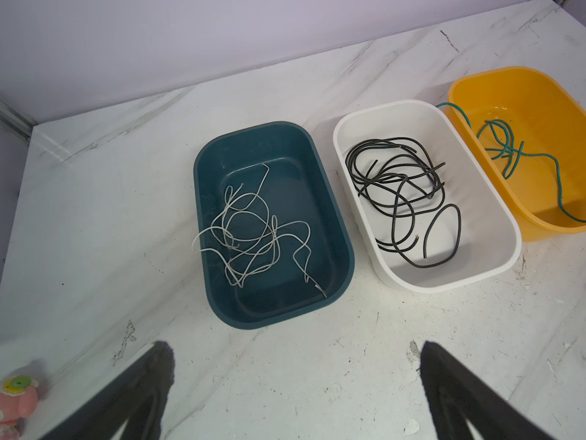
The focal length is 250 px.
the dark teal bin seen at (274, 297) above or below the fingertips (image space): Above.
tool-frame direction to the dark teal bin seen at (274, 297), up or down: Down.
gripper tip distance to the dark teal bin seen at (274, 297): 22.7 centimeters.
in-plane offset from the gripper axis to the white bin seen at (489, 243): 23.4 centimeters to the right; 7.3 centimeters down.
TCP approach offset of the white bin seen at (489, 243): 18.9 centimeters.
